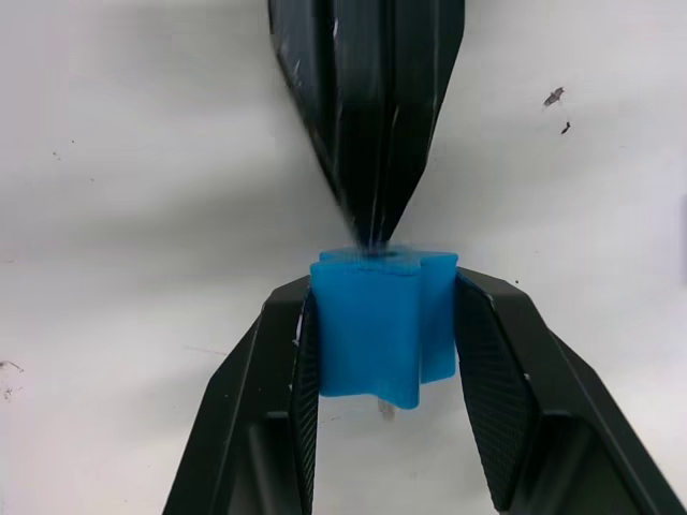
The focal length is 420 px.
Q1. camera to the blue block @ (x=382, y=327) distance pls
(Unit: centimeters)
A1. 8.2 cm

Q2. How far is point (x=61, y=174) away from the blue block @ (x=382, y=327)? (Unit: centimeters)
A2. 8.3 cm

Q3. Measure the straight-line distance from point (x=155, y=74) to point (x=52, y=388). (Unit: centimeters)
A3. 7.9 cm

